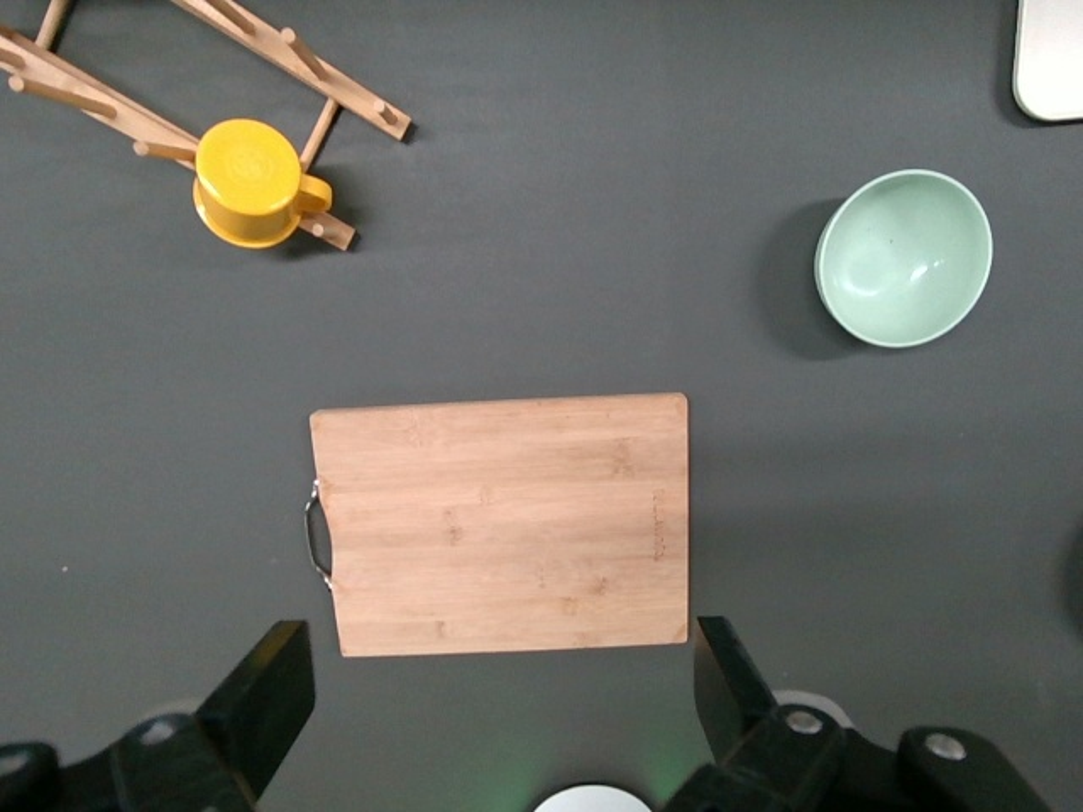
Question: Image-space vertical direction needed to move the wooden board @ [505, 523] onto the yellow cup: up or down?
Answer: up

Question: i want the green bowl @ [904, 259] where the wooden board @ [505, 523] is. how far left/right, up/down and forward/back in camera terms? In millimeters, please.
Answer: 339 millimetres to the left, 229 millimetres down, 45 millimetres forward

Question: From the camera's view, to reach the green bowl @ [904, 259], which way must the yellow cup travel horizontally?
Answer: right

